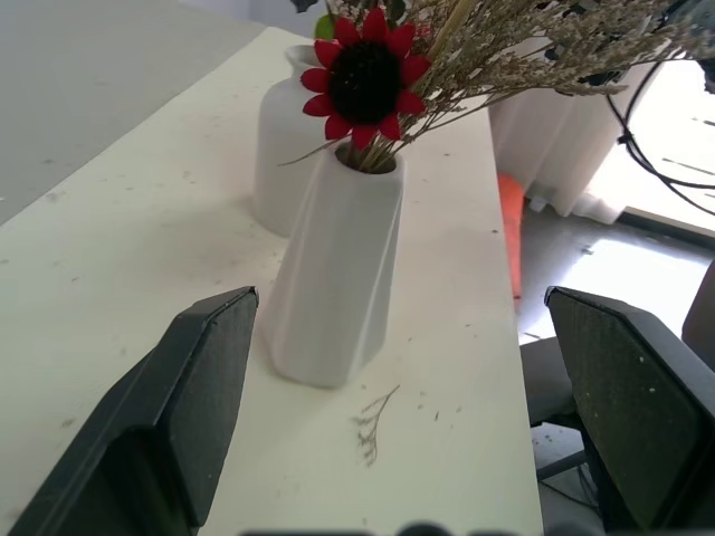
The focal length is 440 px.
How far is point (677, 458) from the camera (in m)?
0.064
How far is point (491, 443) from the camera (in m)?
0.267
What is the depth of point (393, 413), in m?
0.267
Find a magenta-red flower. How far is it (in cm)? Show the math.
Pixel: (369, 75)
Endpoints: (346, 135), (388, 28)
Size in pixels = √((388 - 346)² + (135 - 28)²) = 115 px
Real size ≈ 3.7 cm
Depth = focal length × real size / size in pixels = 440 × 3.7 / 115 = 14.2 cm
